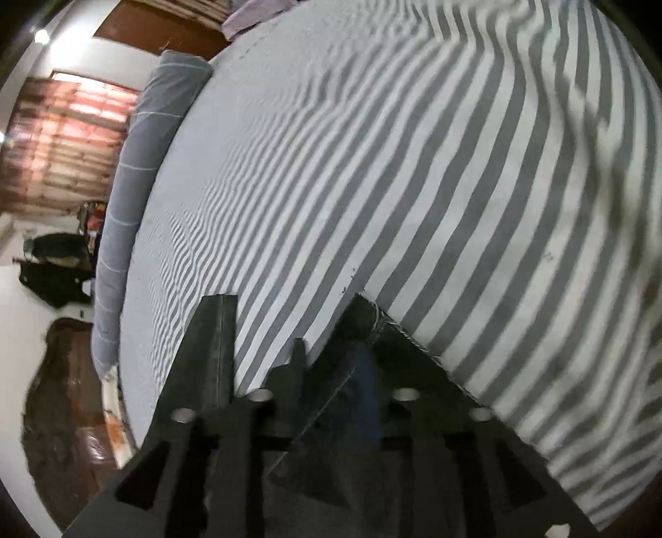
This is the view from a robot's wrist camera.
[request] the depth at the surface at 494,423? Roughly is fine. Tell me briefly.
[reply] 6 cm, roughly.
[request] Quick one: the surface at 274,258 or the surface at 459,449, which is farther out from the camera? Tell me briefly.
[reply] The surface at 274,258, it's more distant.
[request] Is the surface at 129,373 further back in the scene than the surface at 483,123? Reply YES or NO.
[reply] YES
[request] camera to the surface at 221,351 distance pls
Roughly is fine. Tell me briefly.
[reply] Estimated at 20 cm.
